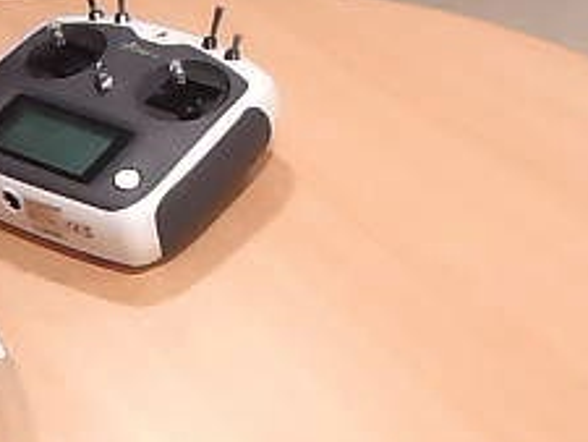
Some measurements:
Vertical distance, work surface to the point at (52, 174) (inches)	1.6
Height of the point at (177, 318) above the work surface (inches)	0.0
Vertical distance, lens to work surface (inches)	15.7
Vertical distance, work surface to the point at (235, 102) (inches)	2.1
